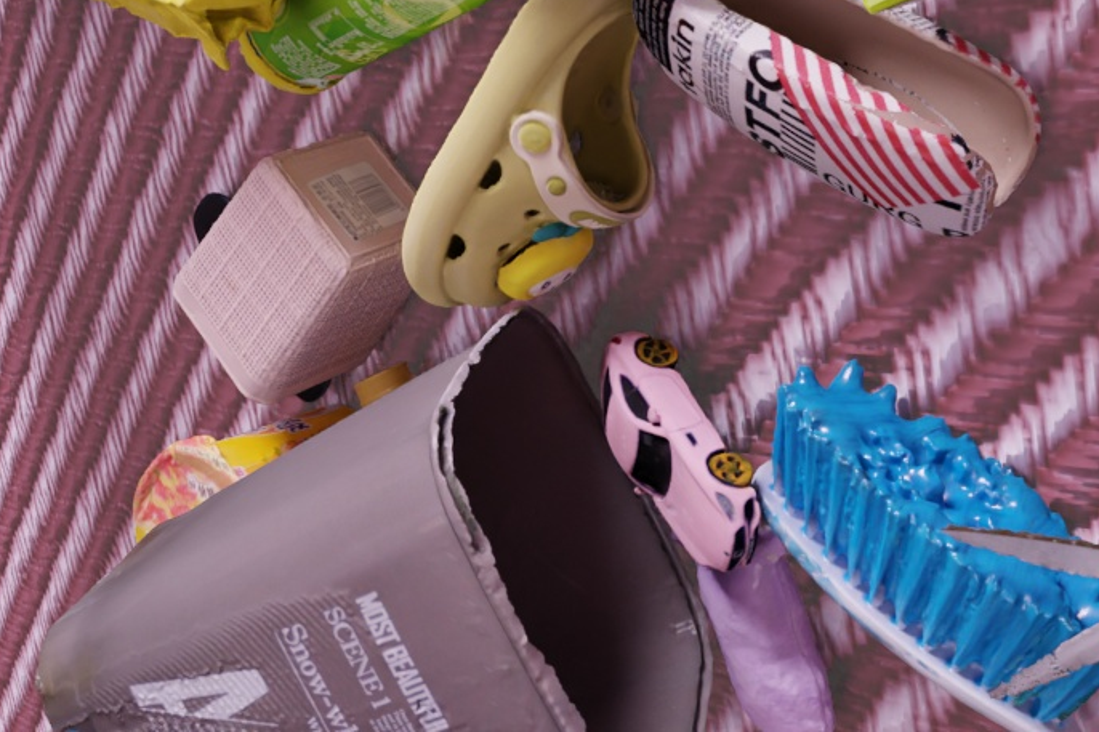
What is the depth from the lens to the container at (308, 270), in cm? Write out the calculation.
Opposite edges: (200, 336), (414, 191)
True span across the view ≈ 13.4 cm
Apparent span = √((414 − 200)² + (336 − 191)²) = 258 px
Focal length ≈ 1470 px
Depth = focal length × true span ÷ apparent span = 1470 × 13.4 ÷ 258 = 76.3 cm
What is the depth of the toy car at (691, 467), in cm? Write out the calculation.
Opposite edges: (606, 346), (750, 560)
True span across the view ≈ 11.3 cm
Apparent span = √((750 − 606)² + (560 − 346)²) = 258 px
Depth = focal length × true span ÷ apparent span = 1470 × 11.3 ÷ 258 = 64.4 cm
